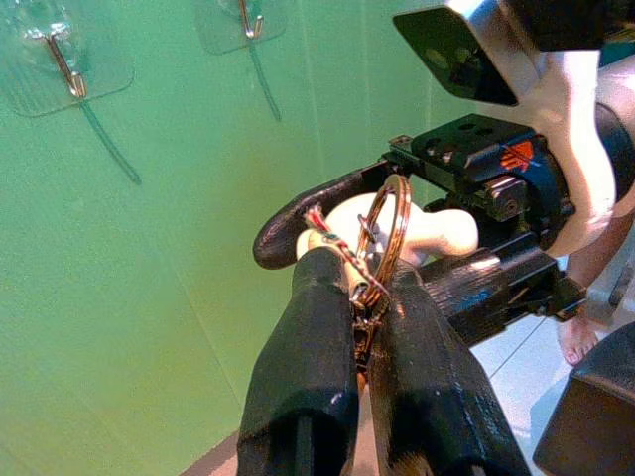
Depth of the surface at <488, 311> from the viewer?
The surface at <488, 311> sits about 111 mm away.
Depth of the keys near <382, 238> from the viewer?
The keys near <382, 238> sits about 102 mm away.
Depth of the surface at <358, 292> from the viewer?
The surface at <358, 292> sits about 85 mm away.
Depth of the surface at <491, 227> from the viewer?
The surface at <491, 227> sits about 126 mm away.
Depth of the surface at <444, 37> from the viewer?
The surface at <444, 37> sits about 114 mm away.
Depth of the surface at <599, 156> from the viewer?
The surface at <599, 156> sits about 123 mm away.
